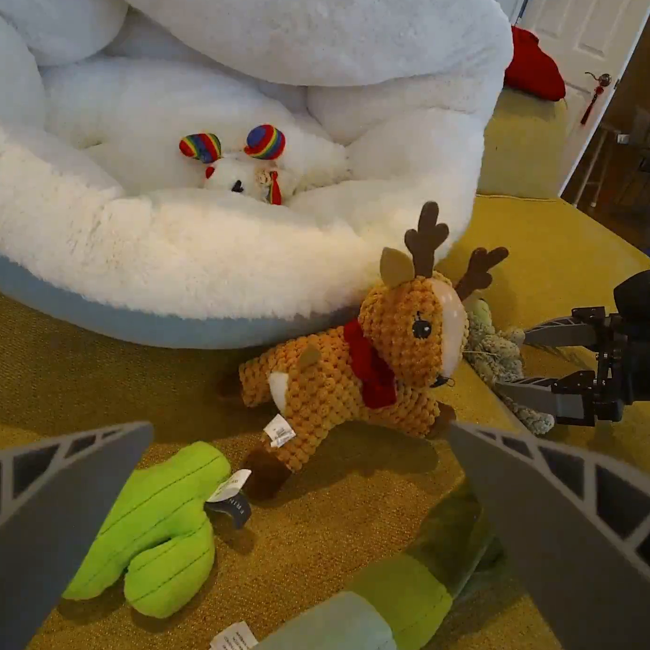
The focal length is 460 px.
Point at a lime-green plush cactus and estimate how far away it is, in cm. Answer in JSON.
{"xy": [155, 541], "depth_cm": 21.1}
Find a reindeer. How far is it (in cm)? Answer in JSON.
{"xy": [373, 369], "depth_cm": 27.9}
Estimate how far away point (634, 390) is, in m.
0.346
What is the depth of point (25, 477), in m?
0.079
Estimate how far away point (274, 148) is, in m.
0.346
